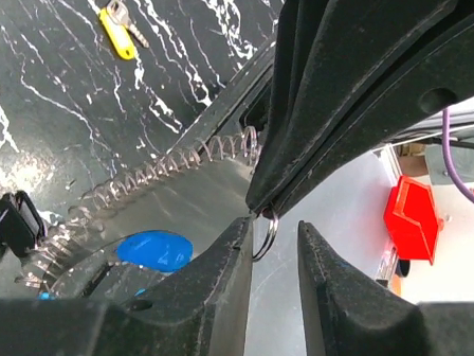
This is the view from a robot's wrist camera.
How far ahead of the fingertips is the silver key at pixel (115, 9), measured along the gripper's pointing direction? No need to be exact.
Approximately 0.29 m.
What's the horizontal offset of the yellow key at pixel (119, 35) from the tool tip in this view? No need to be exact.
Left: 0.15 m.
Depth reading at the yellow key at pixel (119, 35)? No need to be exact.
Approximately 0.39 m.
Find the left/right offset of the silver key at pixel (115, 9) relative to the tips of the gripper. No need to be exact.
Left: 0.15 m.
